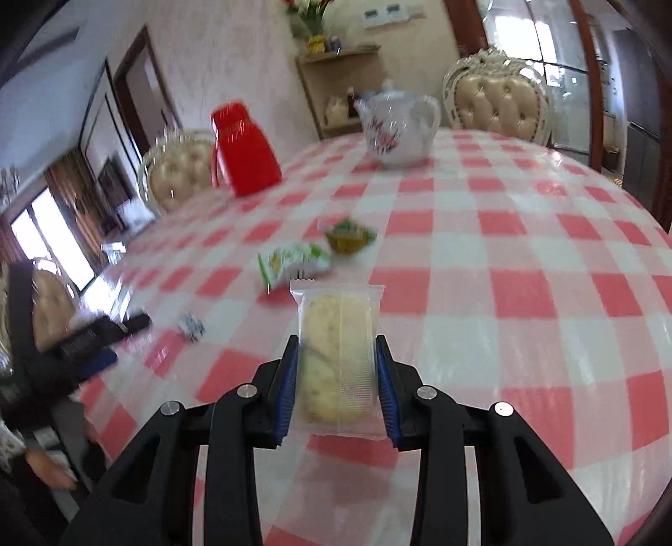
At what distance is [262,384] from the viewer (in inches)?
3.26

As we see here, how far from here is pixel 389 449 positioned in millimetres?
121

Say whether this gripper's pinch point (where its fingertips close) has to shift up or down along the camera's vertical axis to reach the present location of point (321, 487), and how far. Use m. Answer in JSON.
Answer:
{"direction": "down", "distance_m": 0.081}

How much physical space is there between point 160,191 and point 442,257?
1307 mm

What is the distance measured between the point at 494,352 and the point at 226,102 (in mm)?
1584

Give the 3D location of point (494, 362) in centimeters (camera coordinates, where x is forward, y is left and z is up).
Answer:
(14.1, -10.2, -5.4)

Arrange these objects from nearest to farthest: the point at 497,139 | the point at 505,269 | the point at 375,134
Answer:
the point at 505,269
the point at 375,134
the point at 497,139

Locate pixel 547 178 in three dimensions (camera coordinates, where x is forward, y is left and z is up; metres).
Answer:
(0.301, -0.352, 0.170)

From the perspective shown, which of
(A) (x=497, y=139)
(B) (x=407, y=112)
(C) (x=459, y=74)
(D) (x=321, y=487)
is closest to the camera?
(D) (x=321, y=487)

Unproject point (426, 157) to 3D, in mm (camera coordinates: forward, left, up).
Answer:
(463, -182, 248)

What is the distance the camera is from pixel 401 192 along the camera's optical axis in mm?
363

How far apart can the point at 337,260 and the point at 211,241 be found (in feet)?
0.906

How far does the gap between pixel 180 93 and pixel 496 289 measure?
1.934 metres

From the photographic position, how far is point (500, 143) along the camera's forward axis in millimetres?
468

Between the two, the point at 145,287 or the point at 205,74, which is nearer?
the point at 145,287

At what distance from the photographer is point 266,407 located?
72 millimetres

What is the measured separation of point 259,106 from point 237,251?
1123 millimetres

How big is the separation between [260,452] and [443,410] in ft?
0.426

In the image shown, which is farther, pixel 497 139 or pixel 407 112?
pixel 497 139

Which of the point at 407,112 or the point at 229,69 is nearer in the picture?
the point at 407,112

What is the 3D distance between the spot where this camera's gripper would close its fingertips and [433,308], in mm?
96

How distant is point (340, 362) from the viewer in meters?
0.119

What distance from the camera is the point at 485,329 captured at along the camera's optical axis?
0.530 ft

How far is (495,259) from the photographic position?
20.8cm

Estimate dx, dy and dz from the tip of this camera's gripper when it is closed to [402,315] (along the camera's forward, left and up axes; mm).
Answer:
(65, -49, 9)

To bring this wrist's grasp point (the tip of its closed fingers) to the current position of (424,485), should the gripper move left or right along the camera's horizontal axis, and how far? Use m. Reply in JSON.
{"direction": "right", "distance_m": 0.018}

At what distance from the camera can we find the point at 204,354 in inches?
8.44
